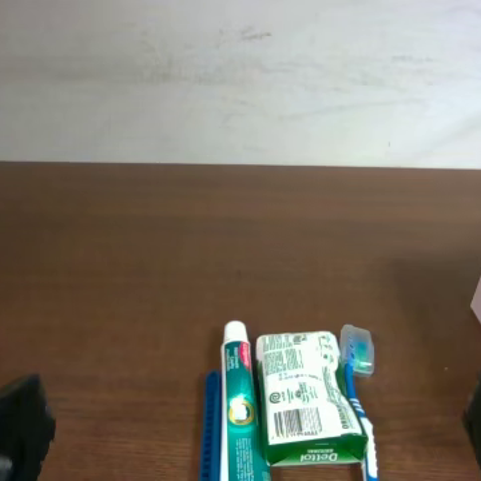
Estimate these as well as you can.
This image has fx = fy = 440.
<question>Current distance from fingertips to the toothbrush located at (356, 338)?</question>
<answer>9.4 in</answer>
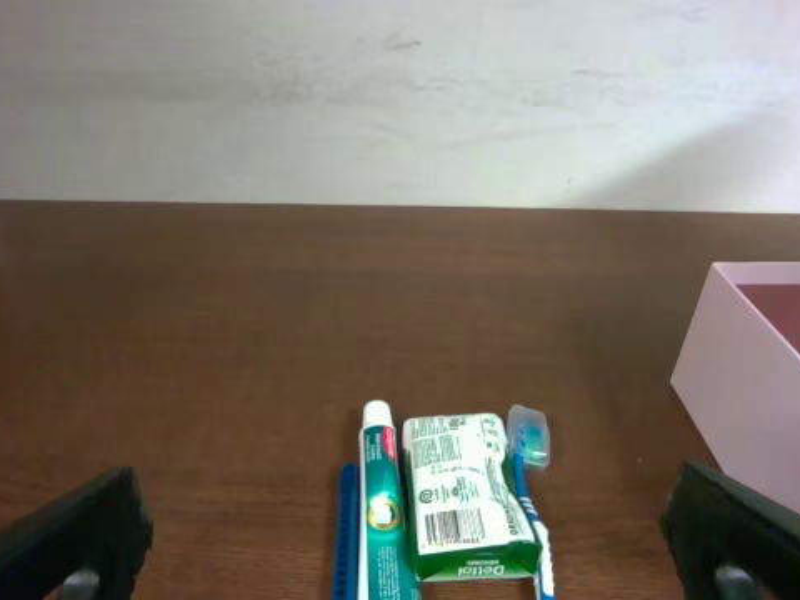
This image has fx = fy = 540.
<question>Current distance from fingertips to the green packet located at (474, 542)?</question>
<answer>6.2 in</answer>
